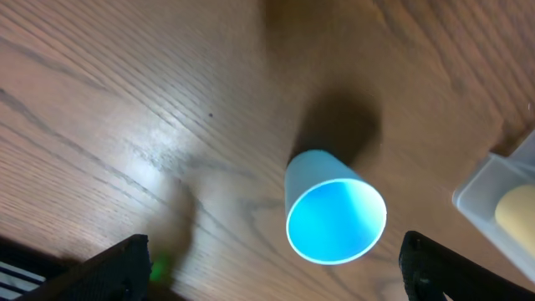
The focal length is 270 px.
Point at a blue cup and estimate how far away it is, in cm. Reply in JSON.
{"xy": [335, 204], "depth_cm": 26.6}
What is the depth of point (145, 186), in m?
0.272
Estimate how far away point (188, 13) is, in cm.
22.0
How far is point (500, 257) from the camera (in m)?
0.353
